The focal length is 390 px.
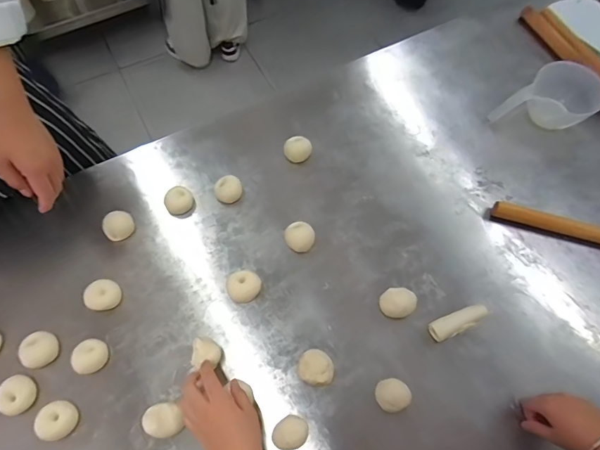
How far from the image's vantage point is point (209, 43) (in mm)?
1732

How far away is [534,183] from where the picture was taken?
720 mm

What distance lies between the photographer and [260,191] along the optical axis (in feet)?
2.283

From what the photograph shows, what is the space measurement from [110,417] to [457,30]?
3.190 ft

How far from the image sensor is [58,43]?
1.774 metres

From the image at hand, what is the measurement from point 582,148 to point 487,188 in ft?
0.649

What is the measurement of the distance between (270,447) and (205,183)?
0.440 m

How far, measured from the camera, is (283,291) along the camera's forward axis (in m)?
0.622

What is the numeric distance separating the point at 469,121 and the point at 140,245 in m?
0.654

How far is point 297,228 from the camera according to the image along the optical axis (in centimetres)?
65.5

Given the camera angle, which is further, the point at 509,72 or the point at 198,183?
the point at 509,72

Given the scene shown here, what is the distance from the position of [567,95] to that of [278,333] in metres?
0.713

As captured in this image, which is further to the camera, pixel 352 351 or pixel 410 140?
pixel 410 140

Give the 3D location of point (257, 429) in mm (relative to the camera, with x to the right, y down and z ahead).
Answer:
(-53, 252, 462)

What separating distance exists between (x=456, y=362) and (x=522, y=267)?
0.205 metres

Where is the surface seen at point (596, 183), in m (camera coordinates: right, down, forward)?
(0.544, -0.074, 0.733)

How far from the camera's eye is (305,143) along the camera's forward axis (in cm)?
71.2

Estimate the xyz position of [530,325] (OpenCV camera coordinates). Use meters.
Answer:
(0.374, 0.166, 0.629)

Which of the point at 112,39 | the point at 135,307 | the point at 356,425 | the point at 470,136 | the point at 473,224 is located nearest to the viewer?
the point at 356,425

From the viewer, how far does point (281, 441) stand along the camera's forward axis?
505 millimetres

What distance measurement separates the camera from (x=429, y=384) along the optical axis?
560 millimetres

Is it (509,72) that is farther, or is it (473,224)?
(509,72)

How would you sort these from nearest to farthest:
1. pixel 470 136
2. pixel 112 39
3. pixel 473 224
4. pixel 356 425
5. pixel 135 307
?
pixel 356 425 → pixel 135 307 → pixel 473 224 → pixel 470 136 → pixel 112 39
